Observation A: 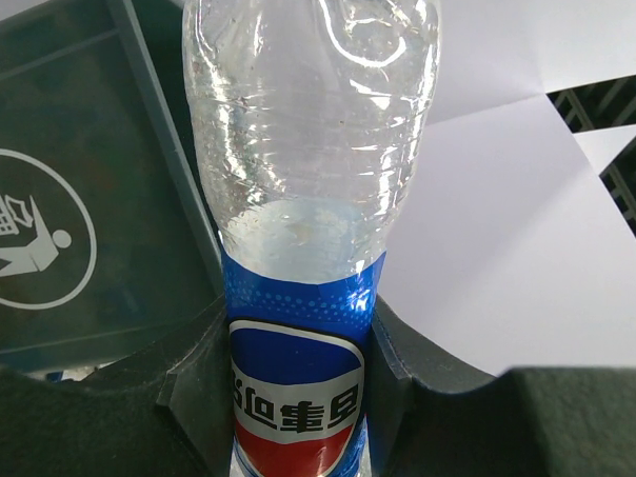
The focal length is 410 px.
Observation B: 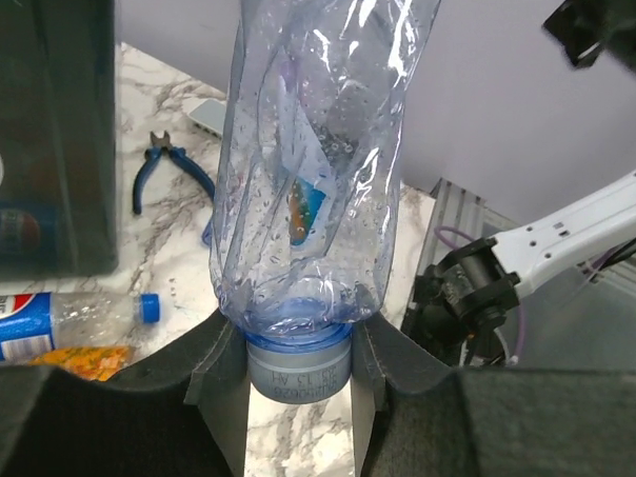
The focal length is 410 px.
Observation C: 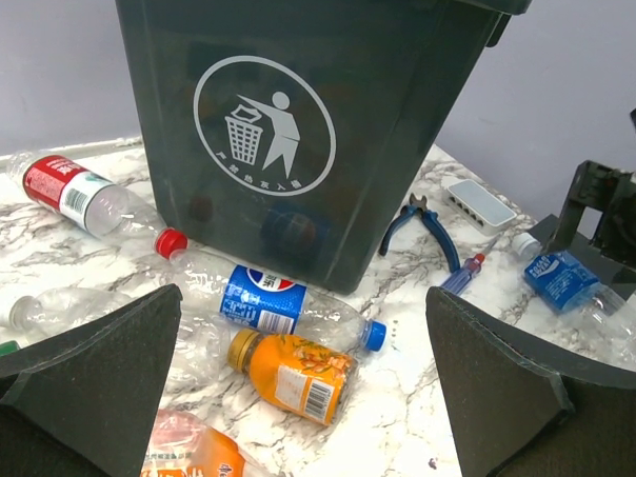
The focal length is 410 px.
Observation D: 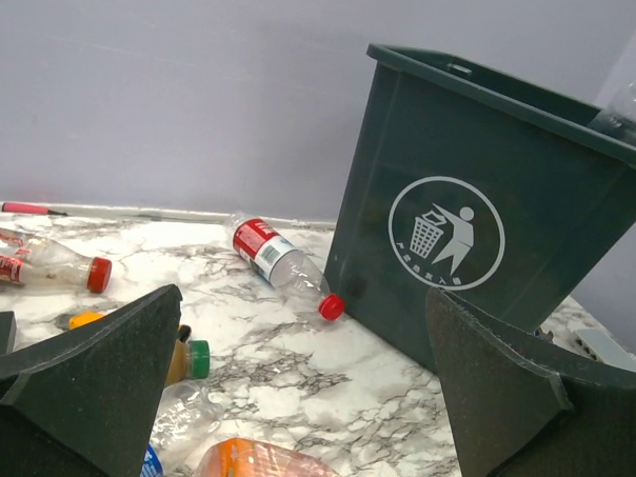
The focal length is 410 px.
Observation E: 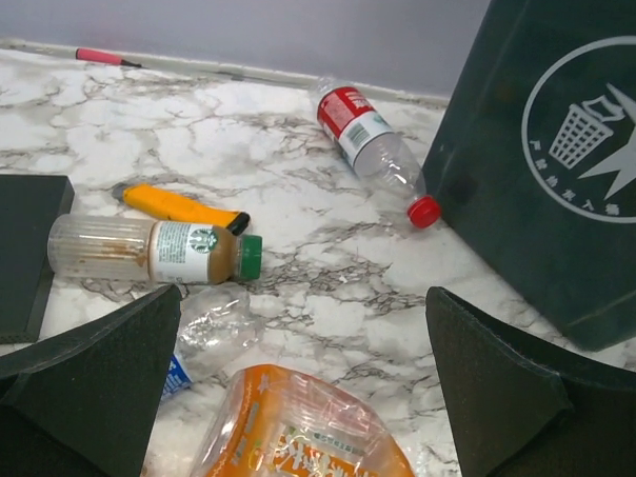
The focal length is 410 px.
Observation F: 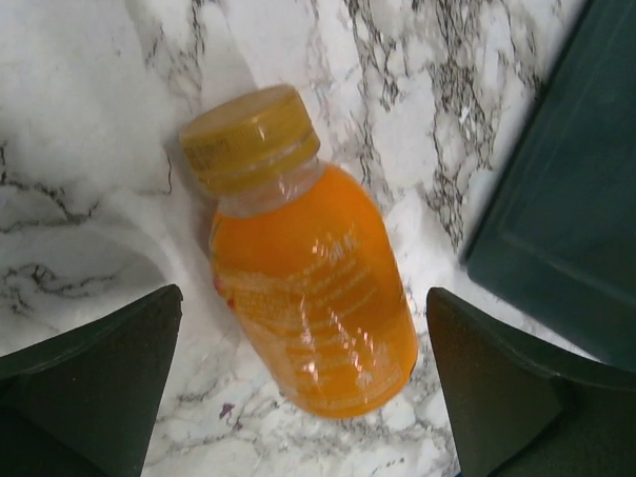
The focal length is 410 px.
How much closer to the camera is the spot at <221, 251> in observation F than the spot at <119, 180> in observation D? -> 20.7 inches
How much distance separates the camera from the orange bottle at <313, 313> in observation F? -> around 5.1 inches
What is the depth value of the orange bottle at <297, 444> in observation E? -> around 10.6 inches
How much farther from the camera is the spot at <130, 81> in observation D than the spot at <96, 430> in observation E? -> 19.2 inches
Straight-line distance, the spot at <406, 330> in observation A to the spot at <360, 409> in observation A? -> around 1.2 inches
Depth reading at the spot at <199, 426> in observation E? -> around 12.2 inches
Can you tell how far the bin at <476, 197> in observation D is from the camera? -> around 16.2 inches
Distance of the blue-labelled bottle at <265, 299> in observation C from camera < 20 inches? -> yes
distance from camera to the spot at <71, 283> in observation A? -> around 13.0 inches
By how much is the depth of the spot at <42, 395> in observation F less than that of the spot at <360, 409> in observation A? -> 1.5 inches
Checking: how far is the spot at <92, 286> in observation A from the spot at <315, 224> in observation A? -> around 11.6 inches
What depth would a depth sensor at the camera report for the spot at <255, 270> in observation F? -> around 5.0 inches
